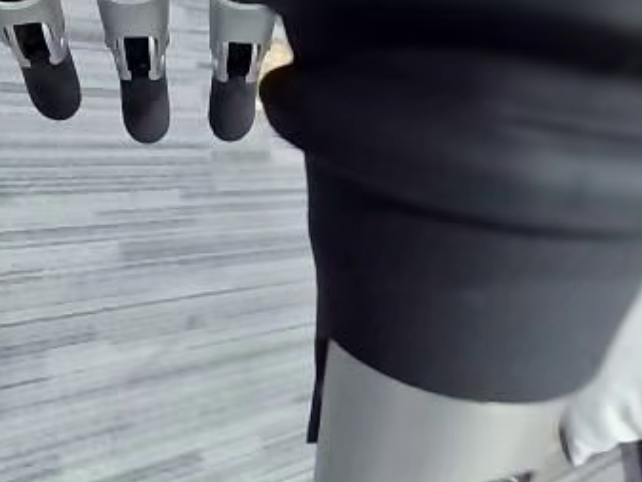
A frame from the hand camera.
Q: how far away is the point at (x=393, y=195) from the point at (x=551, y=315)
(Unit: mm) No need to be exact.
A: 22
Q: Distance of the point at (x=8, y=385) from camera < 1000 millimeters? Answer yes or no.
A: yes
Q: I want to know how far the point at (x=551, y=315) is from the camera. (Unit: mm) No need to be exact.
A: 66
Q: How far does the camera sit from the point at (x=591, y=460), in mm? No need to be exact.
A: 1204
